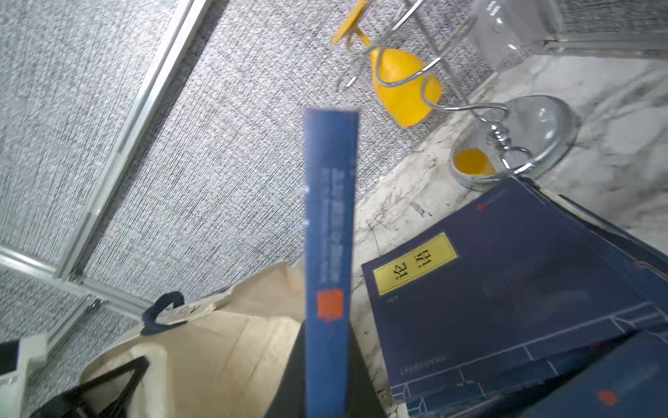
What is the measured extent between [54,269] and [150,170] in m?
0.51

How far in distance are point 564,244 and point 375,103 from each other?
424mm

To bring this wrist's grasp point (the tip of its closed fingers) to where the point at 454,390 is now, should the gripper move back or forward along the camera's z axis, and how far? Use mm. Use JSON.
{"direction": "forward", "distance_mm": 94}

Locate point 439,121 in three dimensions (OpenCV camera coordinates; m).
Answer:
(0.237, -0.161, 0.490)

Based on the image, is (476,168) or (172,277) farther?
(172,277)

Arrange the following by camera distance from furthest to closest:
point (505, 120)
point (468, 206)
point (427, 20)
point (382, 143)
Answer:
point (382, 143)
point (427, 20)
point (505, 120)
point (468, 206)

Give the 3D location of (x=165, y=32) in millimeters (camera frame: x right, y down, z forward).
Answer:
(-306, -304, 444)

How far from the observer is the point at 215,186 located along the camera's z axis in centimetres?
62.0

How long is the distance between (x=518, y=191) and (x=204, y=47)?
560 millimetres

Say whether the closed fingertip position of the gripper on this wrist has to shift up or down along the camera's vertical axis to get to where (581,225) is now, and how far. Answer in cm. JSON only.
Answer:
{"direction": "up", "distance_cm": 3.5}

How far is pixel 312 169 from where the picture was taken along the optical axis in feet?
0.16

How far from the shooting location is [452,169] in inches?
15.22

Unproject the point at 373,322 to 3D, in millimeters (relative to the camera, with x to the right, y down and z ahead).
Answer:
(73, 172, 362)

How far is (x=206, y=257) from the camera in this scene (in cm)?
74.5

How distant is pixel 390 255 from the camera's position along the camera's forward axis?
290 millimetres

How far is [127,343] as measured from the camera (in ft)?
1.02

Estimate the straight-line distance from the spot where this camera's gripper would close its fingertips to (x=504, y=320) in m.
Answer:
0.17

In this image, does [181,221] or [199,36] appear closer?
[199,36]

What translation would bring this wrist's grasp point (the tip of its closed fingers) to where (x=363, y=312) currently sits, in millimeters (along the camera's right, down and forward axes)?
(61, 118, 293)

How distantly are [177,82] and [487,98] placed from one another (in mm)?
621

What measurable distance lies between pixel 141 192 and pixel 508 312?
2.553 feet

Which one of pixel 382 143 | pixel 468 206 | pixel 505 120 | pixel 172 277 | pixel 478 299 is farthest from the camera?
pixel 172 277

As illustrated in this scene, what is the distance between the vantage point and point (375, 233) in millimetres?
473

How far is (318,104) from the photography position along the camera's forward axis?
525 mm

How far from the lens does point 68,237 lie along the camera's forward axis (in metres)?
0.69

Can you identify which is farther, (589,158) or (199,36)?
(199,36)

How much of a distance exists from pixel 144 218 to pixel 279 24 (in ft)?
1.96
